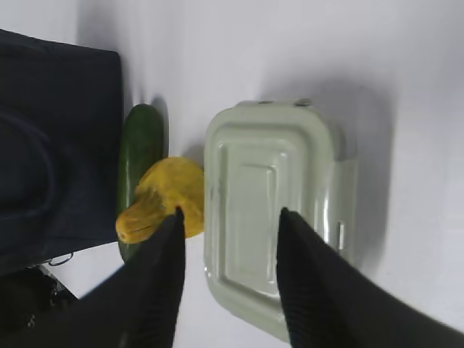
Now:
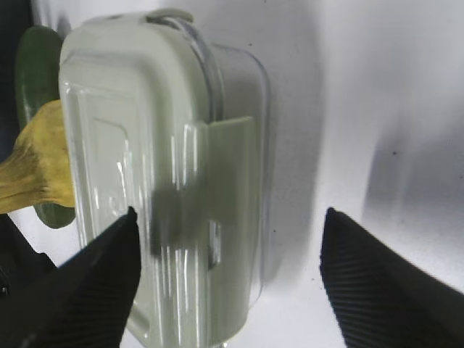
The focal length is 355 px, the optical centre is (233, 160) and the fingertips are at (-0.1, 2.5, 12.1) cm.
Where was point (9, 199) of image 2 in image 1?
[140, 231]
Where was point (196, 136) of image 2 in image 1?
[334, 169]
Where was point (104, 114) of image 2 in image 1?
[254, 160]
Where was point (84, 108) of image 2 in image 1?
[233, 158]
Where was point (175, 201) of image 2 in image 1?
[318, 210]
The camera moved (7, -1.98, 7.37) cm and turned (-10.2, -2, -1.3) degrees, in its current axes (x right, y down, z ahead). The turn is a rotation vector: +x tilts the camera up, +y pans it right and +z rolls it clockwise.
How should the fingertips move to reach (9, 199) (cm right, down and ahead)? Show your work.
Match in image 1: (140, 231)
Lens distortion: small
Without the rotation = (140, 231) rotated by (10.2, 2, 1.3) degrees = (154, 165)
Shift in x = 154 − 9 = 145 px
Pixels from centre = 154 − 233 = -79 px
Depth = (focal length × move right − pixels from centre × move ahead) / shift = (355 × 7 − (-79) × 7.37) / 145 = (2485 − (-582.23)) / 145 = 3067.23 / 145 = 21.2 cm
Right of the camera = (x − centre x) × depth / focal length = (9 − 233) × 21.2 / 355 = -13.4 cm
Down from the camera = (y − centre y) × depth / focal length = (199 − 160) × 21.2 / 355 = 2.3 cm
Offset = (right, down, depth) − fingertips = (-13.4, 2.3, 21.2) − (-0.1, 2.5, 12.1) = (-13.3, -0.2, 9.1) cm
Would closing now pinch that exact spot? no
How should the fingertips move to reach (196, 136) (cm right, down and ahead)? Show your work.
Match in image 1: (334, 169)
Lens distortion: small
Without the rotation = (334, 169) rotated by (10.2, 2, 1.3) degrees = (349, 108)
Shift in x = 349 − 196 = 153 px
Pixels from centre = 349 − 233 = 116 px
Depth = (focal length × move right − pixels from centre × move ahead) / shift = (355 × 7 − 116 × 7.37) / 153 = (2485 − 854.92) / 153 = 1630.08 / 153 = 10.7 cm
Right of the camera = (x − centre x) × depth / focal length = (196 − 233) × 10.7 / 355 = -1.1 cm
Down from the camera = (y − centre y) × depth / focal length = (136 − 160) × 10.7 / 355 = -0.7 cm
Offset = (right, down, depth) − fingertips = (-1.1, -0.7, 10.7) − (-0.1, 2.5, 12.1) = (-1.0, -3.2, -1.4) cm
Would closing now pinch that exact spot? no
